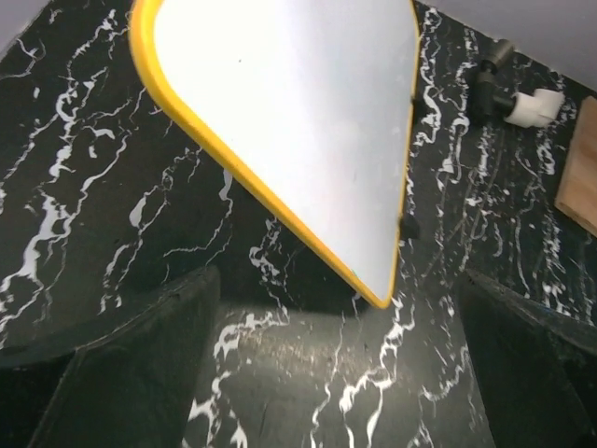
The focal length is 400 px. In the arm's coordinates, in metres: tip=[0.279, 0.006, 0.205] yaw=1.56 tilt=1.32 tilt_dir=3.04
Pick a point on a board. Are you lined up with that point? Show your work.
Board: at (279, 77)
Where the gripper would land if lowered vertically: (253, 346)
Gap right in the picture ≈ -0.024 m (measured parallel to the ground, though from here the point appears right of the landing spot)
Gap up in the picture ≈ 0.109 m
Picture right, in the arm's axes = (cos(yaw), sin(yaw)) = (cos(1.56), sin(1.56)) = (0.011, 1.000)
Picture up, in the arm's axes = (-sin(yaw), cos(yaw)) = (-1.000, 0.011)
Move = gap right × picture right + gap up × picture up = -0.024 × (0.011, 1.000) + 0.109 × (-1.000, 0.011) = (-0.109, -0.023) m
Target = tip + move = (0.279, 0.006) + (-0.109, -0.023) = (0.170, -0.017) m
Distance to move = √((-0.109)² + (-0.023)²) = 0.111 m
Lined up (within 0.02 m)? 0.111 ≥ 0.02, so no
